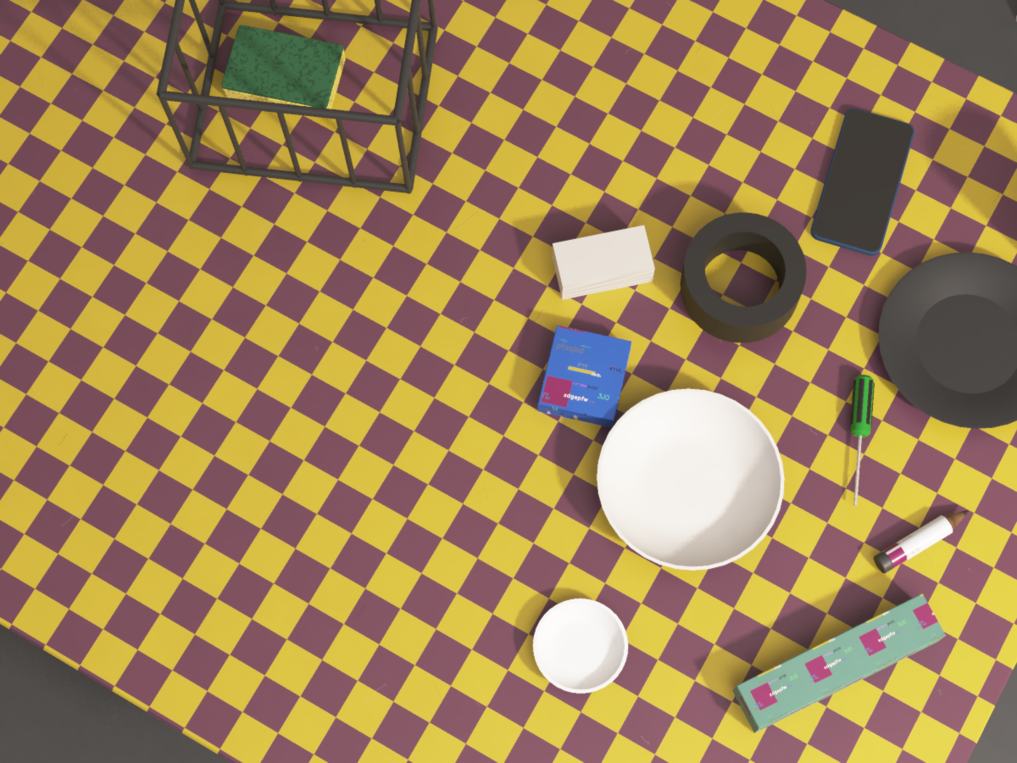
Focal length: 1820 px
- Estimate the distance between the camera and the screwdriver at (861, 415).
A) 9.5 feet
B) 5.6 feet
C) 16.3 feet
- B
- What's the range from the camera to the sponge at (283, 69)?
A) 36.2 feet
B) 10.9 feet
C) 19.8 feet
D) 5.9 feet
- D
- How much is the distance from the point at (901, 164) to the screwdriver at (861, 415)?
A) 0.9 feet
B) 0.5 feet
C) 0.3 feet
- A
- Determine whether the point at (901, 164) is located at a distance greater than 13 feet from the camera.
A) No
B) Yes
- A
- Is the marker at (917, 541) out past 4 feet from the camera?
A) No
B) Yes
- B
